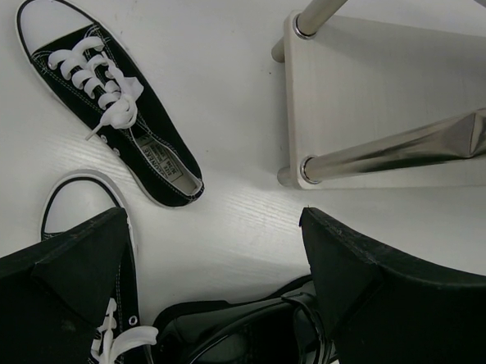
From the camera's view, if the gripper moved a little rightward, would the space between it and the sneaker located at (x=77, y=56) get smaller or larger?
larger
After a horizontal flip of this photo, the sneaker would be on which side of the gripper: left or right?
right
